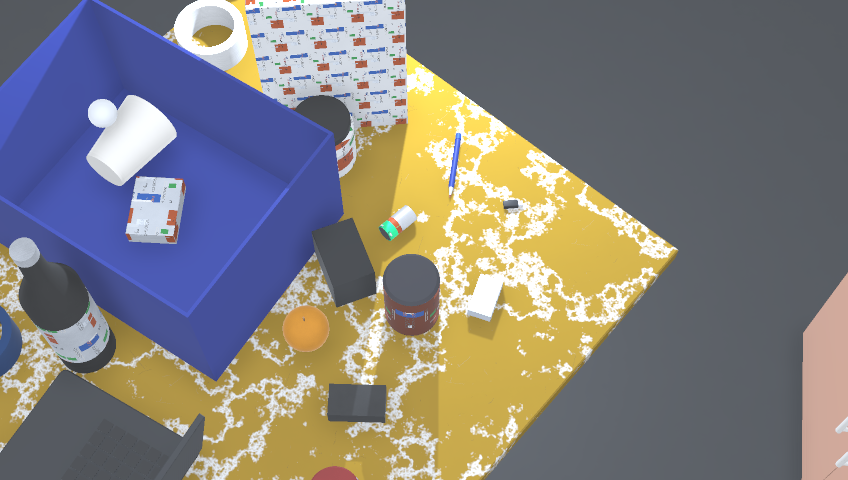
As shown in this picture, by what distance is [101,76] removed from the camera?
5.776 ft

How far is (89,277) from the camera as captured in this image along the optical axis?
5.128ft

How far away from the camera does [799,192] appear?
2.69 metres

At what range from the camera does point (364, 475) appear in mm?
1572

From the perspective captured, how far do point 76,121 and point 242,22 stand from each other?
28.4 cm

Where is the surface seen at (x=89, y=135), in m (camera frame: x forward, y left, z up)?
(1.794, 0.491, 0.153)

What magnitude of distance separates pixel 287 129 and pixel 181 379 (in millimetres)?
362

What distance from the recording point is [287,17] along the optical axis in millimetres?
1552

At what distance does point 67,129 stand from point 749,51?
1.71 metres

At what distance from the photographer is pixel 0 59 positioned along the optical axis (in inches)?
112.15

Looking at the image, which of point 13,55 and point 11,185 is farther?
point 13,55

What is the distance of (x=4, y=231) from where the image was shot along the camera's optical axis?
163.9 centimetres

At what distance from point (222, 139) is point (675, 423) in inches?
46.16

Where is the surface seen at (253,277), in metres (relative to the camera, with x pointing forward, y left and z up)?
(1.553, 0.216, -0.048)

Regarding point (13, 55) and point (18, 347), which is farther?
point (13, 55)

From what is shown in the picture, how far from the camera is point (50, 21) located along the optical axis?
289.7cm

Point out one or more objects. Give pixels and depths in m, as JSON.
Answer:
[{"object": "box", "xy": [156, 210], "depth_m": 1.709}]

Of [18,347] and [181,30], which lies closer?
[18,347]
